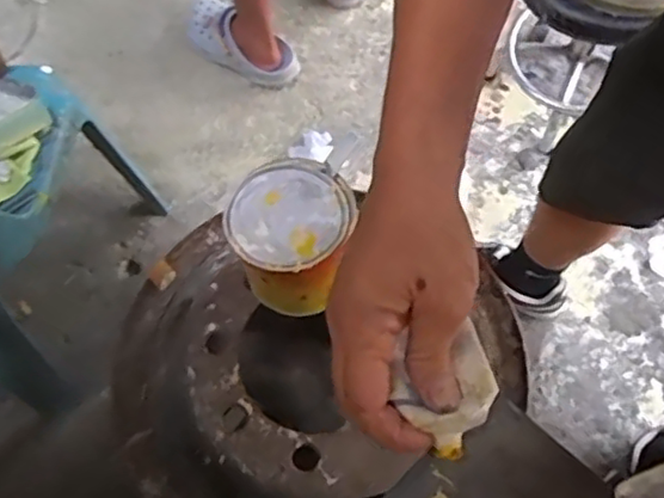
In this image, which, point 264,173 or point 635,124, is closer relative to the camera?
point 635,124

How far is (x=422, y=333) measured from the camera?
347 mm

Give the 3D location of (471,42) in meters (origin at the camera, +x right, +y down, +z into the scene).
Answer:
(0.071, -0.105, 0.360)

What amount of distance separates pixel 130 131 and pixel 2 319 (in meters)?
0.568

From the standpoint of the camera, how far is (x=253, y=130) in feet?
4.667

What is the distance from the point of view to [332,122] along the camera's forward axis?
55.98 inches

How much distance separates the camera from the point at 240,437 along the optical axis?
2.951ft

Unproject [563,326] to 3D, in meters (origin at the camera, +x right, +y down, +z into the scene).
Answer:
(0.398, 0.134, 1.218)

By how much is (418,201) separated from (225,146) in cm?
111.8

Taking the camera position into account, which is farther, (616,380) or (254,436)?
(616,380)

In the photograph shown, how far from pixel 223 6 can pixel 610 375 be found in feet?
3.445

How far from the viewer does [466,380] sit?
36.8 cm

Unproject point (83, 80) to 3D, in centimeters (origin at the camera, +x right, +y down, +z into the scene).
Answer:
(-53.2, -35.9, 147.3)

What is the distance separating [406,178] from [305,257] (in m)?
0.483

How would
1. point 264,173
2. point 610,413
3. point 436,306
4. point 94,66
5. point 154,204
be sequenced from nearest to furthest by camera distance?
point 436,306 < point 264,173 < point 610,413 < point 154,204 < point 94,66

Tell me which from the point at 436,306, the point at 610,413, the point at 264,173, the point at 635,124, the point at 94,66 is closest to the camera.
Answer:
the point at 436,306

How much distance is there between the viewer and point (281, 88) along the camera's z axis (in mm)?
1462

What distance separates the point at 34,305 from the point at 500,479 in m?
1.092

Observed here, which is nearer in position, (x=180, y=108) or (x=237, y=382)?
(x=237, y=382)

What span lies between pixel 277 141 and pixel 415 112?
1.079 meters

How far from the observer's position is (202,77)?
1484mm

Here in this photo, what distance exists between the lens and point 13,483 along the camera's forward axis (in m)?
1.131

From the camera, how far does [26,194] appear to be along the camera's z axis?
93.6 cm
